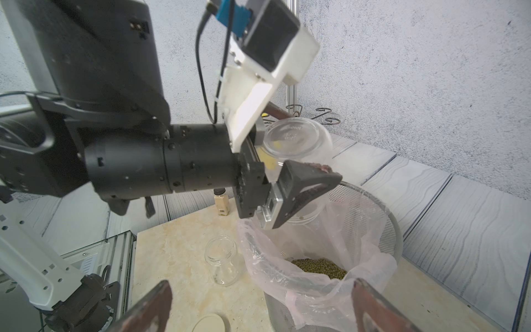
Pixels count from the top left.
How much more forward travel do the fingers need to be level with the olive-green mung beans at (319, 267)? 24.6 cm
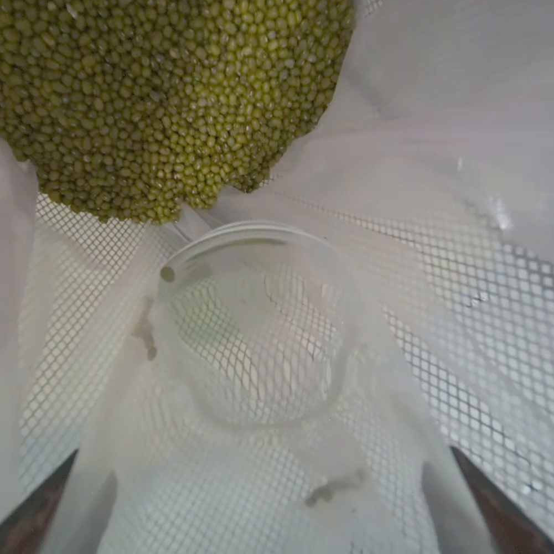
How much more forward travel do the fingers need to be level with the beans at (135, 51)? 11.9 cm
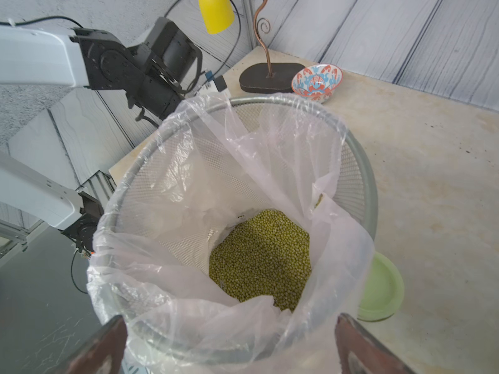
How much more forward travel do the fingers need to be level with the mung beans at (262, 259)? 21.9 cm
